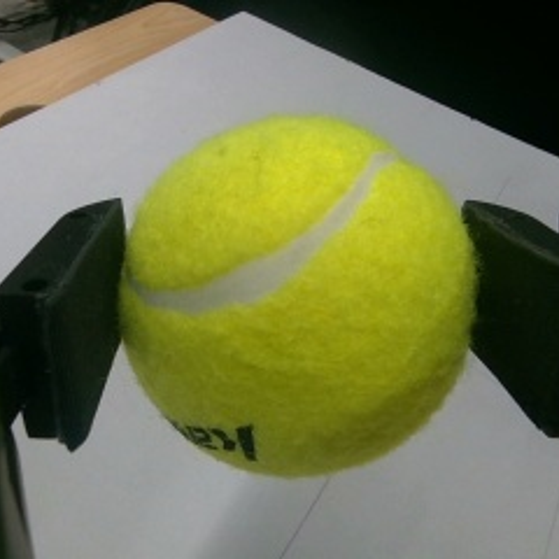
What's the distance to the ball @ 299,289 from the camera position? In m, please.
It's roughly 0.064 m from the lens.

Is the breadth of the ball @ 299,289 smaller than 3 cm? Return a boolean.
false

